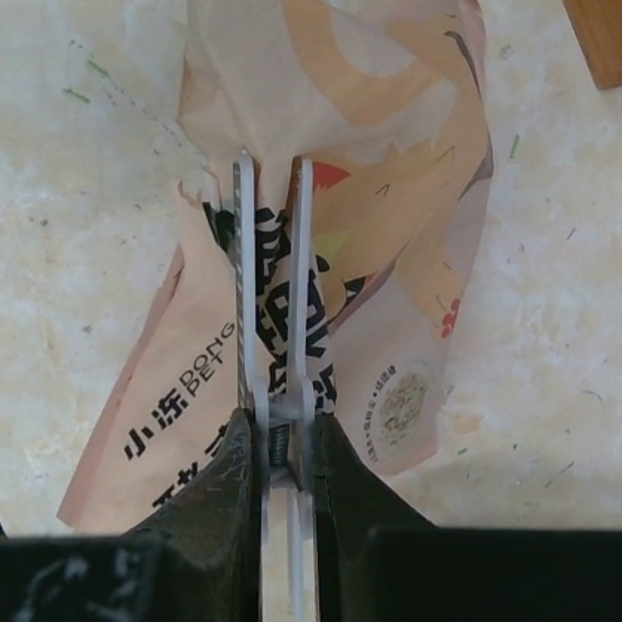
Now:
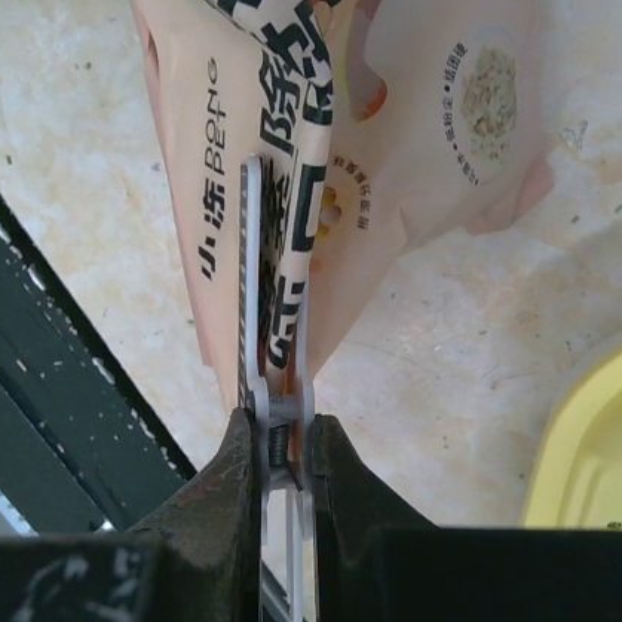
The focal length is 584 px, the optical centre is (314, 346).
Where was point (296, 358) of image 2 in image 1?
moved
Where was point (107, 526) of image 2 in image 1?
out of view
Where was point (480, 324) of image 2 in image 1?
hidden
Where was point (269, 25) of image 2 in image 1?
moved
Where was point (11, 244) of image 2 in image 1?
out of view
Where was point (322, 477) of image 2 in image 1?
on the gripper
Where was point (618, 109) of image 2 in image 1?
[475, 383]
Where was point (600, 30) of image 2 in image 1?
[475, 327]
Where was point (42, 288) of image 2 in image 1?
out of view
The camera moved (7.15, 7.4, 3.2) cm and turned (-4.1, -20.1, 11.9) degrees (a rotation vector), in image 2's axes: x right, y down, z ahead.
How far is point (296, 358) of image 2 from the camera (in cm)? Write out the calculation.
Match in image 1: it moved, so can't triangulate
Depth ≈ 15.6 cm
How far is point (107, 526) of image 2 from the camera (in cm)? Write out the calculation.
Match in image 1: out of view, so can't triangulate
Depth ≈ 36.8 cm
